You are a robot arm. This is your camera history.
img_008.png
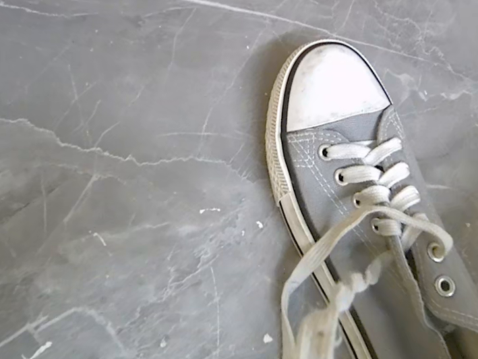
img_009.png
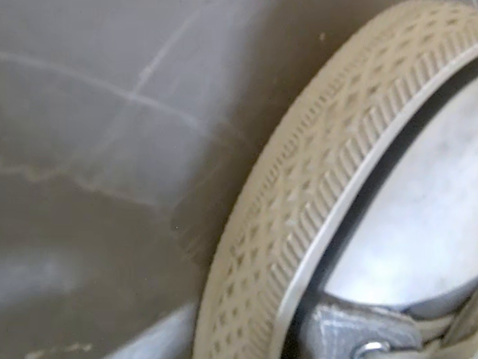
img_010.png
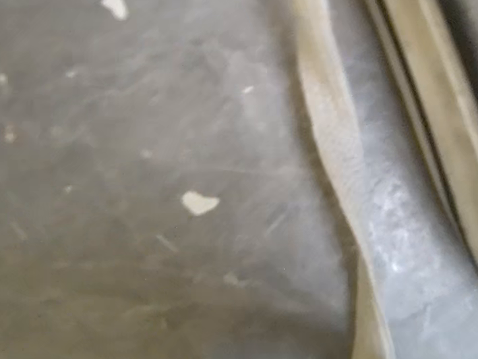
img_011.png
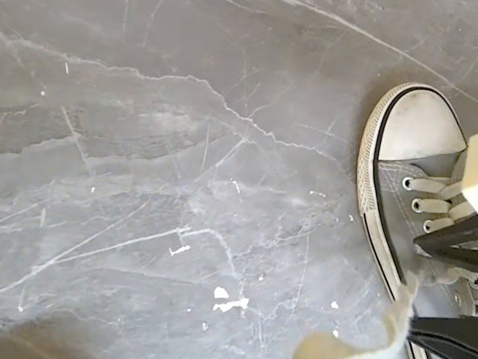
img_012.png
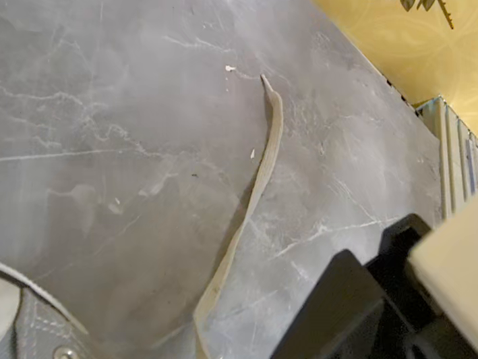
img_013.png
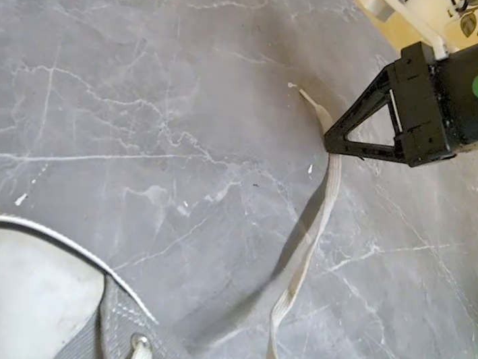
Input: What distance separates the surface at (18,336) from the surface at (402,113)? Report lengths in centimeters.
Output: Somewhere around 21.4 centimetres.
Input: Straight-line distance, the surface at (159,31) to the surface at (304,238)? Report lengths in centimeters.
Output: About 15.7 centimetres, straight-line.
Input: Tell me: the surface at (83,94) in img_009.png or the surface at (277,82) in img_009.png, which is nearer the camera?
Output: The surface at (83,94) in img_009.png.
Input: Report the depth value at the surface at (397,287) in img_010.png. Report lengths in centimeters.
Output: That's 10.0 centimetres.
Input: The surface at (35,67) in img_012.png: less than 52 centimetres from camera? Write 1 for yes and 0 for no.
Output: 1
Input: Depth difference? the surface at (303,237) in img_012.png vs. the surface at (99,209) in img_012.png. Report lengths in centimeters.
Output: Approximately 8.6 centimetres.
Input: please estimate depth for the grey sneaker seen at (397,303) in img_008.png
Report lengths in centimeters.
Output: About 24.3 centimetres from the camera.
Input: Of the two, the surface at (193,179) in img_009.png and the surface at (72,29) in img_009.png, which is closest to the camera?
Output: The nearer one is the surface at (72,29) in img_009.png.
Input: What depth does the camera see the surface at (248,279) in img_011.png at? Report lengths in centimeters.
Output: The depth is 32.3 centimetres.
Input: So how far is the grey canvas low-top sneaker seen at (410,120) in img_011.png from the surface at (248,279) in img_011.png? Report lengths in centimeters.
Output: About 15.7 centimetres.
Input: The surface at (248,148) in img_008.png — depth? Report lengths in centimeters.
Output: The camera is 28.9 centimetres from the surface at (248,148) in img_008.png.
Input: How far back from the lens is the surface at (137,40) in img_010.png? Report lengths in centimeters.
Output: The camera is 8.6 centimetres from the surface at (137,40) in img_010.png.
